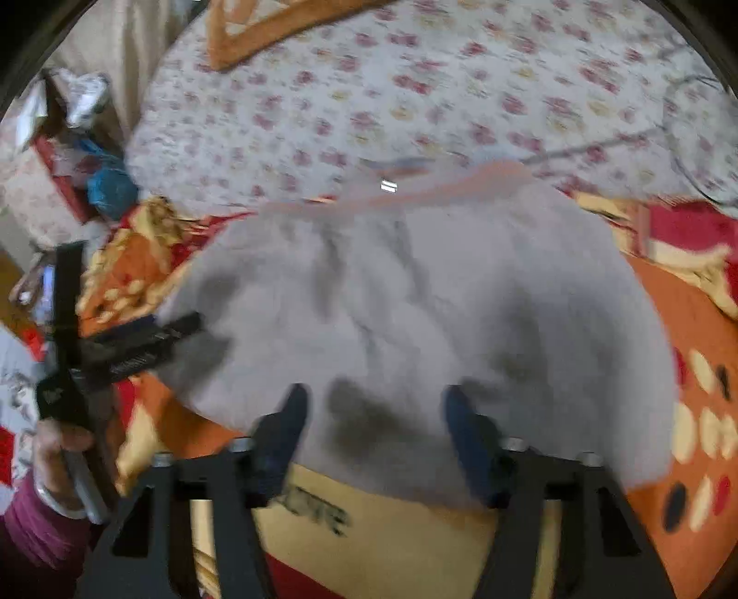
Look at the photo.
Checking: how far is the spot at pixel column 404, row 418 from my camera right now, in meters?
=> 0.138 m
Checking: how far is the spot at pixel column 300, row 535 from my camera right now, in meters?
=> 0.121 m
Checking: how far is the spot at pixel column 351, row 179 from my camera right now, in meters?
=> 0.324 m
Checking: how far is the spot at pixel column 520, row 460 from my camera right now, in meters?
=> 0.066 m
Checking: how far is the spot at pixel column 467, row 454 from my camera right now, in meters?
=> 0.084 m
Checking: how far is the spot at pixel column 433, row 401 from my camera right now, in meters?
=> 0.139 m
